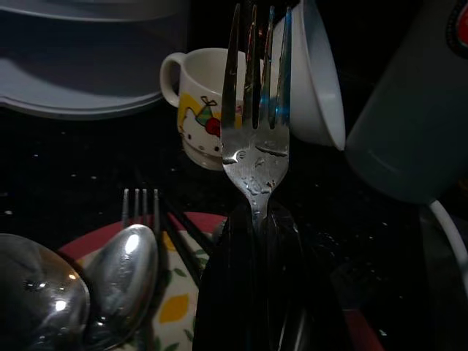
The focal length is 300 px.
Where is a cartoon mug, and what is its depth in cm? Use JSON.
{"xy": [197, 102], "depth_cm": 22.0}
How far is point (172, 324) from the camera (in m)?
0.162
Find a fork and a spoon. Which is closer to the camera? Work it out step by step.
Fork: pixel (256, 151), depth ≈ 11.6 cm
Spoon: pixel (121, 274), depth ≈ 16.7 cm
Comparison: 11.6 < 16.7
Closer to the camera: fork
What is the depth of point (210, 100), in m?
0.214
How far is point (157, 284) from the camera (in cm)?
17.6
